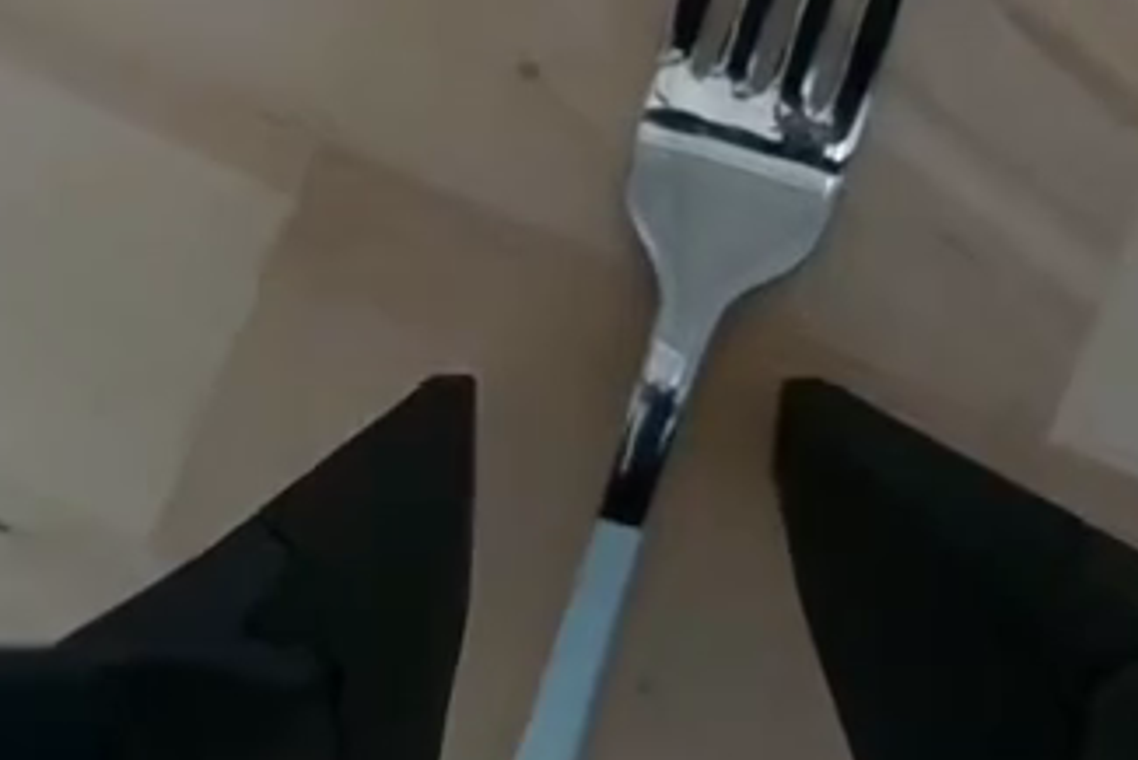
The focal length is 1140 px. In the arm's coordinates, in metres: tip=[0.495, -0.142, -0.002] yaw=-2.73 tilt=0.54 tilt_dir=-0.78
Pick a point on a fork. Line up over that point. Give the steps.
Fork: pixel (765, 127)
Where the gripper would land: (651, 440)
Error right in the image: about 0.012 m
Error up in the image: about 0.030 m
Image right, in the arm's axes = (cos(yaw), sin(yaw)) = (cos(-2.73), sin(-2.73)) = (-0.916, -0.400)
Image up, in the arm's axes = (-sin(yaw), cos(yaw)) = (0.400, -0.916)
Move = error right * image right + error up * image up = 0.012 * (-0.916, -0.400) + 0.030 * (0.400, -0.916) = (0.001, -0.032) m
Goal = tip + move = (0.495, -0.142) + (0.001, -0.032) = (0.496, -0.174) m
Length of the move = sqrt(0.001^2 + (-0.032)^2) = 0.032 m
Already lined up (within 0.02 m)? 0.032 >= 0.02, so no
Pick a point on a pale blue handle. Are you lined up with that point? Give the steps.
Pale blue handle: pixel (576, 688)
Where the gripper would land: (651, 440)
Error right in the image: about -0.007 m
Error up in the image: about -0.024 m
Image right, in the arm's axes = (cos(yaw), sin(yaw)) = (cos(-2.73), sin(-2.73)) = (-0.916, -0.400)
Image up, in the arm's axes = (-sin(yaw), cos(yaw)) = (0.400, -0.916)
Move = error right * image right + error up * image up = -0.007 * (-0.916, -0.400) + (-0.024) * (0.400, -0.916) = (-0.003, 0.025) m
Goal = tip + move = (0.495, -0.142) + (-0.003, 0.025) = (0.492, -0.117) m
Length of the move = sqrt((-0.003)^2 + 0.025^2) = 0.025 m
Lined up (within 0.02 m)? 0.025 >= 0.02, so no
